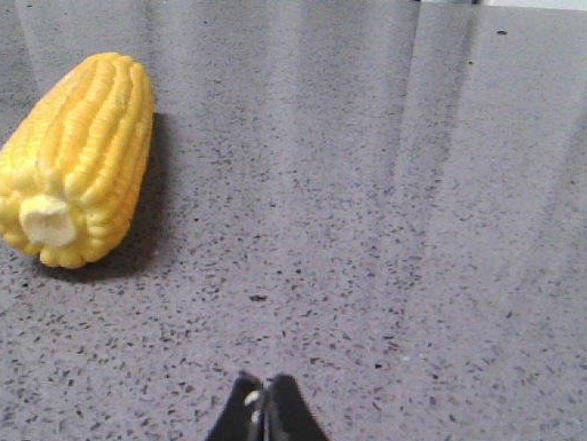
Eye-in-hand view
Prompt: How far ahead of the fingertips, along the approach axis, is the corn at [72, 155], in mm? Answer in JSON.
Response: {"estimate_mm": 96}

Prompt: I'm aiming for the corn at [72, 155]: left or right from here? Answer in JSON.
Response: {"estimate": "left"}

